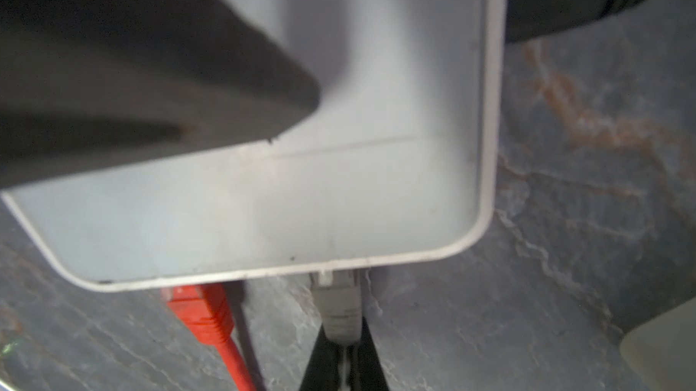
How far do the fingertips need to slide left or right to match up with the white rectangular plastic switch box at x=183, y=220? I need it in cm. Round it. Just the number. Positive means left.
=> 4
